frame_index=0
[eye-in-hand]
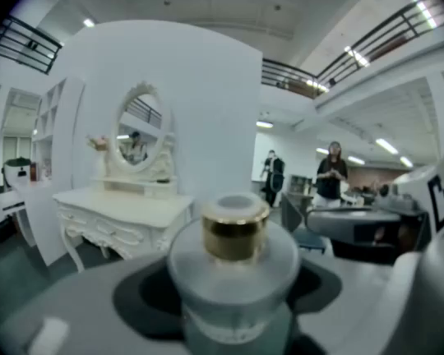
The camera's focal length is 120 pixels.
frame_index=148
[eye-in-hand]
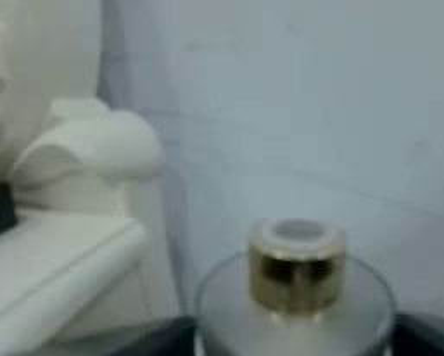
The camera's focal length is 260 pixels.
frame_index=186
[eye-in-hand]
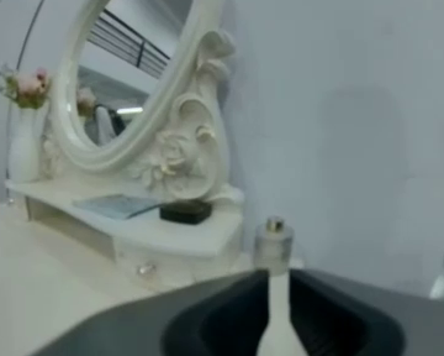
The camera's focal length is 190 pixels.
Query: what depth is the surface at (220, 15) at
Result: 32.3 cm
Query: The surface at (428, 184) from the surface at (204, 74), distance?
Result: 52.0 cm
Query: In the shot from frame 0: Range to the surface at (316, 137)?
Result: 356.4 cm
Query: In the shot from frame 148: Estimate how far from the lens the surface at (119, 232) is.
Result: 9.9 cm
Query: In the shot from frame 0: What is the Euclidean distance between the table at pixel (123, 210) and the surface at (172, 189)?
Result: 32.9 cm
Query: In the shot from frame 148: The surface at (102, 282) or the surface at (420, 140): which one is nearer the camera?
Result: the surface at (102, 282)
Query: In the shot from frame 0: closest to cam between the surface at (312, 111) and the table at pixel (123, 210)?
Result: the table at pixel (123, 210)
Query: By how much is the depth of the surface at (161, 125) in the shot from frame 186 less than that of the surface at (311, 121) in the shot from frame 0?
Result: 234.4 cm
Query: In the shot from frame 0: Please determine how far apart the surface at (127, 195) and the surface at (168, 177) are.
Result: 29.2 cm
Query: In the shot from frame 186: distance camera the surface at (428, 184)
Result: 24.3 cm
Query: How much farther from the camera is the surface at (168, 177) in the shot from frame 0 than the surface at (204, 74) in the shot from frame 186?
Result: 51.0 cm
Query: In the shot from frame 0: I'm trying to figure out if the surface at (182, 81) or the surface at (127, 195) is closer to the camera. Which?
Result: the surface at (127, 195)
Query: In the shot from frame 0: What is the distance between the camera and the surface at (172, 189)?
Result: 77.7 cm
